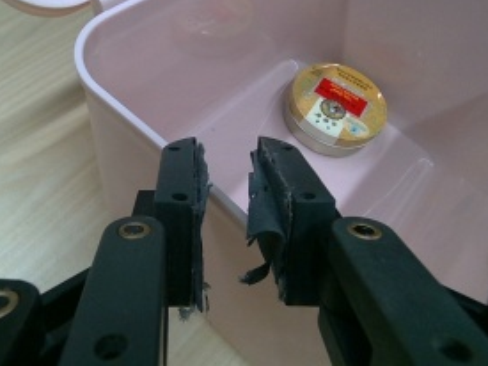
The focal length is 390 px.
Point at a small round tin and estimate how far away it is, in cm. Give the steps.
Location: (334, 111)
Edge pixels: (298, 74), (366, 142)
Size in pixels = √((366 − 298)² + (142 − 74)²) = 96 px
Actual size ≈ 6.7 cm
Depth = focal length × actual size ÷ size in pixels = 390 × 6.7 ÷ 96 = 27.2 cm
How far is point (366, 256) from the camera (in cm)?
6.3
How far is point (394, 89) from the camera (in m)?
0.279
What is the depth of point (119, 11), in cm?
14.1
